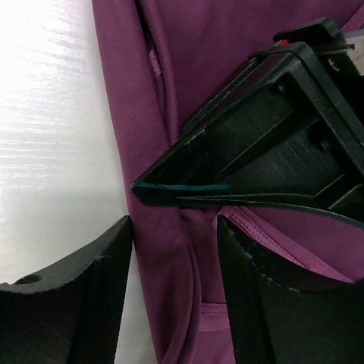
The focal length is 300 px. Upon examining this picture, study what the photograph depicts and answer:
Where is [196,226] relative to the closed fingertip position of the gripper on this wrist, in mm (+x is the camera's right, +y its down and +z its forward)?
(13, 3, 13)

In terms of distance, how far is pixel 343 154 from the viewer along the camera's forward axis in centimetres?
11.0

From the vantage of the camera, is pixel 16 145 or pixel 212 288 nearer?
pixel 16 145

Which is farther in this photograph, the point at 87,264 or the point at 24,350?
the point at 87,264

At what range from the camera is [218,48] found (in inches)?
6.17

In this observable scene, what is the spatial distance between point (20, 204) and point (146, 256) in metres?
0.064

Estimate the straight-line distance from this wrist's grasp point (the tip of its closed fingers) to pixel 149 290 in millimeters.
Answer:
39

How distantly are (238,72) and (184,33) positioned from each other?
3.4 cm

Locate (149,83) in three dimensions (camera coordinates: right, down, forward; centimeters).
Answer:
(-1.5, -4.5, 13.4)

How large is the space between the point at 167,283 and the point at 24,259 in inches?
2.80

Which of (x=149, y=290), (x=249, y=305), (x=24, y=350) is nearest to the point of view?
(x=24, y=350)

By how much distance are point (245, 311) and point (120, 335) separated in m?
0.101

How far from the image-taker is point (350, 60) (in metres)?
0.087

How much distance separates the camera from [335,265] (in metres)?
0.230

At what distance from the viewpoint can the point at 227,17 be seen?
157 mm

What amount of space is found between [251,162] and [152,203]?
4.6 centimetres

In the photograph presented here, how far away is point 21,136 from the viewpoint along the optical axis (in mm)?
124

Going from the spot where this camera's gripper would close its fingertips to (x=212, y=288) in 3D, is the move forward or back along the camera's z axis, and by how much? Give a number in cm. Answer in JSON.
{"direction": "forward", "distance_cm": 2.5}

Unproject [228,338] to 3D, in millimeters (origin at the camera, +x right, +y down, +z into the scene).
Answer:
(30, 100, 188)

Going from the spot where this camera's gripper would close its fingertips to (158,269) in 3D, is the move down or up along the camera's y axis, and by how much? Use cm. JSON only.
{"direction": "down", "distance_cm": 2.4}

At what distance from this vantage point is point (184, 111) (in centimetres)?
15.4

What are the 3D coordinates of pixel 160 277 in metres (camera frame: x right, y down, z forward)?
(-0.011, 0.050, 0.155)

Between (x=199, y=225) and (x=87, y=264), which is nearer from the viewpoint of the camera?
(x=87, y=264)

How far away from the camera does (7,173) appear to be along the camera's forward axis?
0.124m

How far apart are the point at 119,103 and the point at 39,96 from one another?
0.034 metres

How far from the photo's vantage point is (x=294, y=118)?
0.111 metres

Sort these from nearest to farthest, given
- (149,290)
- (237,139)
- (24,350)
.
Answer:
1. (24,350)
2. (237,139)
3. (149,290)
